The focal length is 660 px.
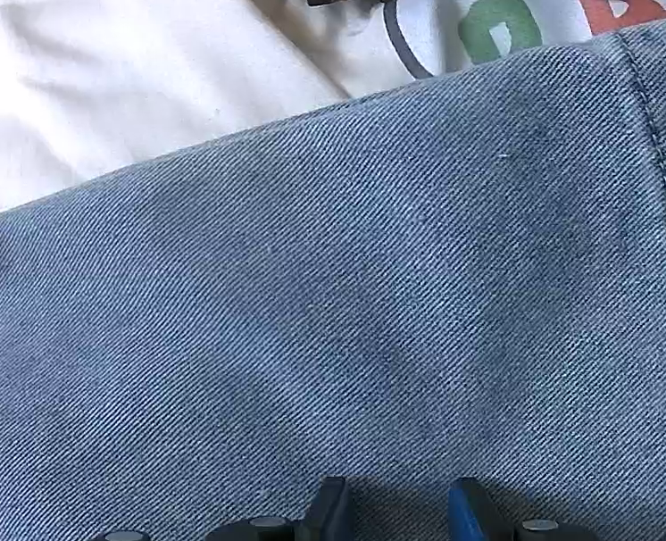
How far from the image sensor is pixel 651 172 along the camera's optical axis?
0.117m

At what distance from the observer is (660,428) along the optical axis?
114mm

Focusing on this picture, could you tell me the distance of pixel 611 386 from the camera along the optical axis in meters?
0.118

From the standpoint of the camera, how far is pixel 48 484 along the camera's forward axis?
141 millimetres

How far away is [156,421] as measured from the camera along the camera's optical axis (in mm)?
137

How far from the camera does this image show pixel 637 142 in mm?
117

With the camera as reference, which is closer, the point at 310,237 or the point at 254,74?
the point at 310,237

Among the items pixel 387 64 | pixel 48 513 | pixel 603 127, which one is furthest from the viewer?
pixel 387 64

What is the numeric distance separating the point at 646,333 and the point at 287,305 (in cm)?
7.2

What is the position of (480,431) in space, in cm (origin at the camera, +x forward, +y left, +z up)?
(12.4, -2.9, -3.1)

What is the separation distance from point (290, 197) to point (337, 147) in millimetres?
14

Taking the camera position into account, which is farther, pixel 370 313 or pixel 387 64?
pixel 387 64

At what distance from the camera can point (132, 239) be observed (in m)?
0.144

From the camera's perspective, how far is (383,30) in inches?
6.86

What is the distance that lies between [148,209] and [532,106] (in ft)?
0.277

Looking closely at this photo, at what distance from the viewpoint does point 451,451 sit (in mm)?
124

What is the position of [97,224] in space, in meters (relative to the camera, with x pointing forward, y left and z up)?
(0.147, 0.055, 0.011)

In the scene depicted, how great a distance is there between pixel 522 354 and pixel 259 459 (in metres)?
0.058

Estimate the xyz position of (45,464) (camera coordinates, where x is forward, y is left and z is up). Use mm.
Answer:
(142, 70, -44)

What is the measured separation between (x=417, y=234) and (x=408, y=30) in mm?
74

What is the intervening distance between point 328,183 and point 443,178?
2.3 cm

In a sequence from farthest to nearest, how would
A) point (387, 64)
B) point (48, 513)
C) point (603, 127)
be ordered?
point (387, 64) → point (48, 513) → point (603, 127)
